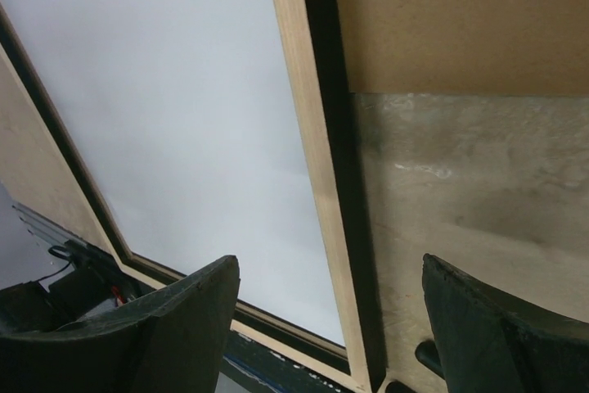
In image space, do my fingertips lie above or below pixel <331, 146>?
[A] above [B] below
[B]
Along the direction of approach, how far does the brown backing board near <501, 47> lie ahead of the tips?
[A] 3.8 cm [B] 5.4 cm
[A]
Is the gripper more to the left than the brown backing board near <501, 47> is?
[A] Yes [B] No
[A]
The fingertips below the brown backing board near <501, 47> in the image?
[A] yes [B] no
[A]
